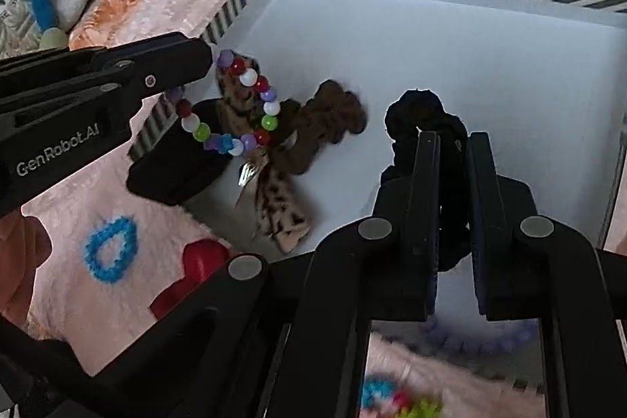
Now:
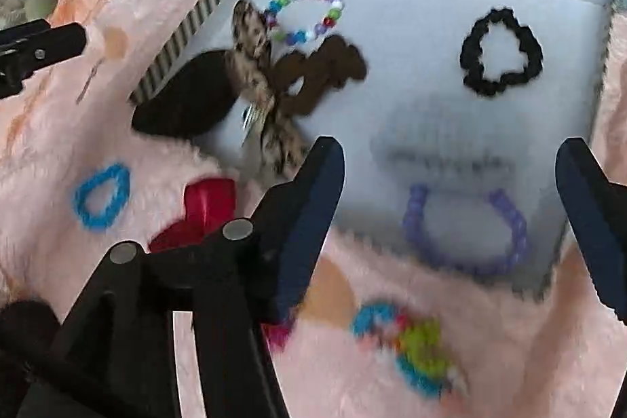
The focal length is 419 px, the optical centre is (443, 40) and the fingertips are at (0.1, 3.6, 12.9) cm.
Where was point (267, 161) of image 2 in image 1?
[261, 225]
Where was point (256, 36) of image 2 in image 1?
[244, 88]
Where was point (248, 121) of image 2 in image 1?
[243, 179]
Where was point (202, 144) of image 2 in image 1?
[195, 207]
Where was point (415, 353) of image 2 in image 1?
out of view
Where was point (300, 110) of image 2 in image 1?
[294, 169]
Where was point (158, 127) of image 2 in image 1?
[155, 185]
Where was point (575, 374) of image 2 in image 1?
out of view
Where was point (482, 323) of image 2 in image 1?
[485, 402]
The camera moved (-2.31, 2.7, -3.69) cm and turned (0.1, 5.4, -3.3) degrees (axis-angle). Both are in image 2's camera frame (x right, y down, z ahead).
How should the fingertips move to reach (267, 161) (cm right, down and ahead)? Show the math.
Match in image 1: (261, 225)
Lens distortion: too large to triangulate
Depth by eye ≈ 24.5 cm
Right of the camera ≈ -11.4 cm
Down from the camera ≈ 7.8 cm
Offset = (right, down, depth) − fingertips = (-11.4, 7.8, 24.5) − (0.1, 3.6, 12.9) = (-11.5, 4.2, 11.6) cm
Between the fingers? no
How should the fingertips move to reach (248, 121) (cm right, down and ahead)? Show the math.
Match in image 1: (243, 179)
Lens distortion: too large to triangulate
Depth by eye ≈ 26.9 cm
Right of the camera ≈ -13.7 cm
Down from the camera ≈ 5.7 cm
Offset = (right, down, depth) − fingertips = (-13.7, 5.7, 26.9) − (0.1, 3.6, 12.9) = (-13.8, 2.1, 14.0) cm
Between the fingers? no
